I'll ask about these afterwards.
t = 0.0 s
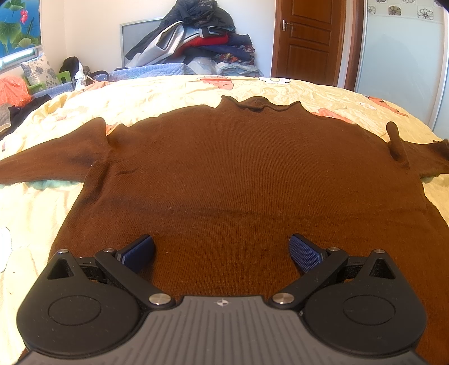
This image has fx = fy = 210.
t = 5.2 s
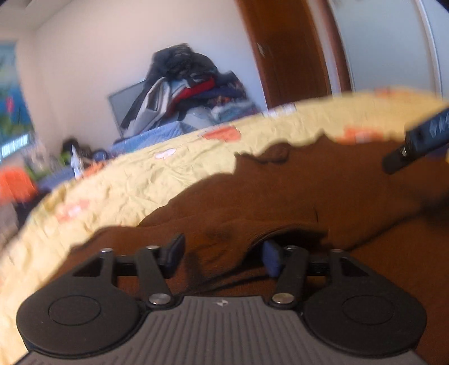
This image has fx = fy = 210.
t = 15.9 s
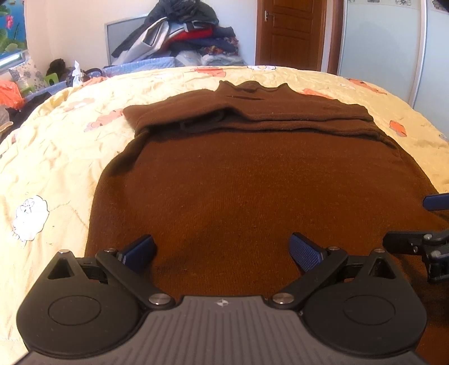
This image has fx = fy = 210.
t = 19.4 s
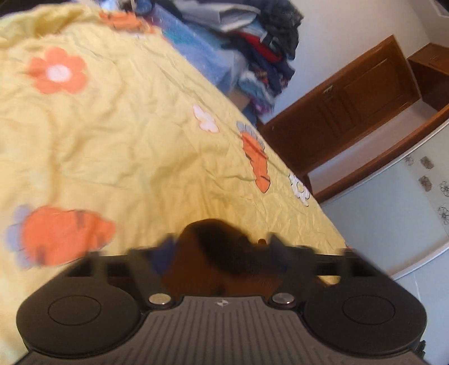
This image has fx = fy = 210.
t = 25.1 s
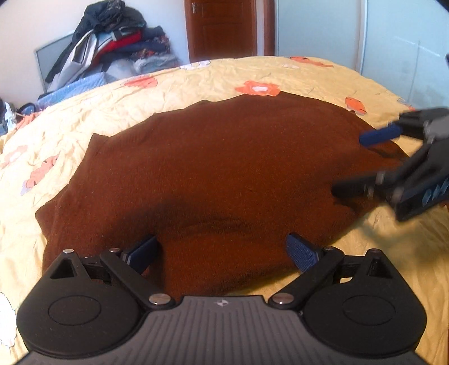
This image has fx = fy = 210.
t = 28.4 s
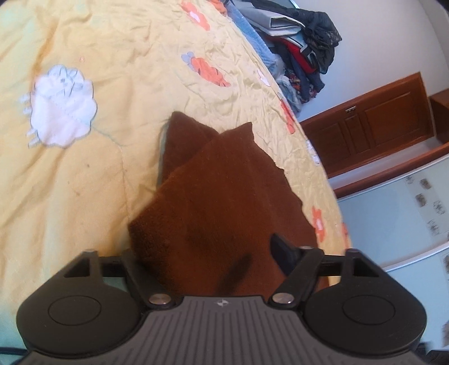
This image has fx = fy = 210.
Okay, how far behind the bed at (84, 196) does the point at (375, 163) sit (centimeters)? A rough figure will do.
Depth-wise, the point at (375, 163) exceeds the bed at (84, 196) by 220 centimetres.
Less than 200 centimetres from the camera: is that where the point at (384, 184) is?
Yes.
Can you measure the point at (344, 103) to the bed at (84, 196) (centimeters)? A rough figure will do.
The actual distance between the point at (344, 103) and the bed at (84, 196) is close to 271 centimetres.
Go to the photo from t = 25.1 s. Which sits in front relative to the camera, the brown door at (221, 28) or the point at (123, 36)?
Looking at the brown door at (221, 28) and the point at (123, 36), what sits nearer the lens is the point at (123, 36).
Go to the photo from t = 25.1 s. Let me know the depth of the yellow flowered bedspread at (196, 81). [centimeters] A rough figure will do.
The yellow flowered bedspread at (196, 81) lies at roughly 46 centimetres from the camera.
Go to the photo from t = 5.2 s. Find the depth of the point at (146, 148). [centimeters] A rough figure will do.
The point at (146, 148) appears at a camera distance of 64 centimetres.
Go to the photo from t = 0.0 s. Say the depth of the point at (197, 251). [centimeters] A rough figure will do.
Looking through the camera, the point at (197, 251) is about 14 centimetres away.
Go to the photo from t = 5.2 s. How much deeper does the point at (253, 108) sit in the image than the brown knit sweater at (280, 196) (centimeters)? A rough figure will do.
Measured from the camera, the point at (253, 108) sits behind the brown knit sweater at (280, 196) by 184 centimetres.
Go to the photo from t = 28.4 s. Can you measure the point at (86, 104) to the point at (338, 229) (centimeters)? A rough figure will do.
The distance of the point at (86, 104) from the point at (338, 229) is about 81 centimetres.
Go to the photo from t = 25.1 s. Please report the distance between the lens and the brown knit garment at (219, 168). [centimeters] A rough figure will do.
Measured from the camera, the brown knit garment at (219, 168) is 19 centimetres away.
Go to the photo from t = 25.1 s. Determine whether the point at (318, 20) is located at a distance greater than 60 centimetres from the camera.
Yes.
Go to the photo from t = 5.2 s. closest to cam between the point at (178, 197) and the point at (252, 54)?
When the point at (178, 197) and the point at (252, 54) are compared by distance to the camera, the closer is the point at (178, 197).
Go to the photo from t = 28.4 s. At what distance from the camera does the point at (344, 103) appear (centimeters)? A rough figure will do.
The camera is separated from the point at (344, 103) by 209 centimetres.
